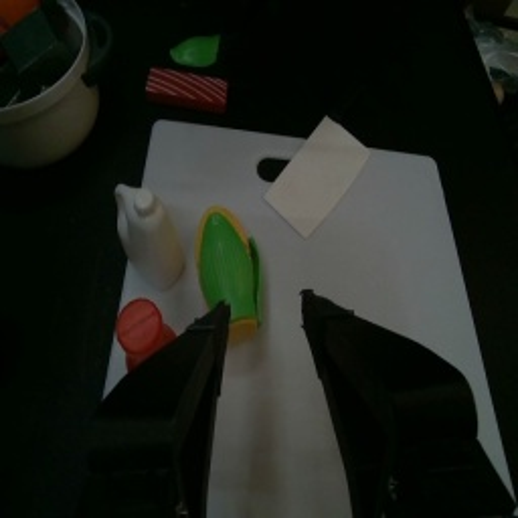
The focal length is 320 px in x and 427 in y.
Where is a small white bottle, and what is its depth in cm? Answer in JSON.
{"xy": [144, 225], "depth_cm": 18.8}
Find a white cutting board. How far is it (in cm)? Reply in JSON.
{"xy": [385, 264], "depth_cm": 25.6}
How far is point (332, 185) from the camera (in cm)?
27.6
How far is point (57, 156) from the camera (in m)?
0.245
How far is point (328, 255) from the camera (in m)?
0.253
